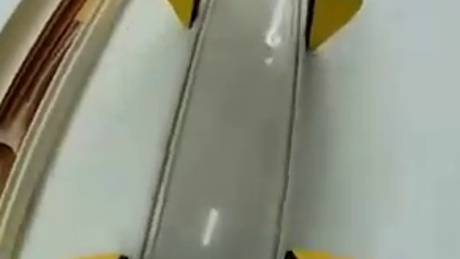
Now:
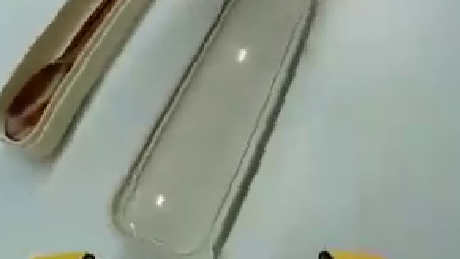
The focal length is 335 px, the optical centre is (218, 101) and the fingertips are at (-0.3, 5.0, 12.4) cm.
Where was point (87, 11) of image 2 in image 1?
[21, 51]
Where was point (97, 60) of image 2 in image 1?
[47, 133]
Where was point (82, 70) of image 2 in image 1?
[33, 149]
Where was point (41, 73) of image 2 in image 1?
out of view
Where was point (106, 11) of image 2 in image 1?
[46, 57]
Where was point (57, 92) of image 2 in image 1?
[7, 185]
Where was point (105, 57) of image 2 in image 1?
[55, 128]
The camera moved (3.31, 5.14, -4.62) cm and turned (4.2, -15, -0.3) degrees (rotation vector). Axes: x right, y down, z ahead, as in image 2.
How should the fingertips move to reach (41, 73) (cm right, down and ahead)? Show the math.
Match in image 1: out of view, so can't triangulate
Estimated depth ≈ 18.8 cm
Right of the camera ≈ -11.0 cm
Down from the camera ≈ -1.8 cm
Offset = (right, down, depth) − fingertips = (-11.0, -1.8, 18.8) − (-0.3, 5.0, 12.4) = (-10.7, -6.8, 6.4) cm
Between the fingers? no
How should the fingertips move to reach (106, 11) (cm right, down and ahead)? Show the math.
Match in image 1: (46, 57)
Lens distortion: large, but it mostly cancels out here
Without the rotation = (46, 57) rotated by (-4.2, 15, 0.3) degrees = (147, 84)
Disparity in y = 84 − 11 = 73 px
Pixels from centre = 84 − 101 = -17 px
Depth = (focal length × move down − pixels from centre × move ahead) / disparity = (335 × 5.14 − (-17) × (-4.62)) / 73 = (1721.9 − 78.54) / 73 = 1643.36 / 73 = 22.5 cm
Right of the camera ≈ -8.0 cm
Down from the camera ≈ -6.4 cm
Offset = (right, down, depth) − fingertips = (-8.0, -6.4, 22.5) − (-0.3, 5.0, 12.4) = (-7.7, -11.4, 10.1) cm
Between the fingers? no
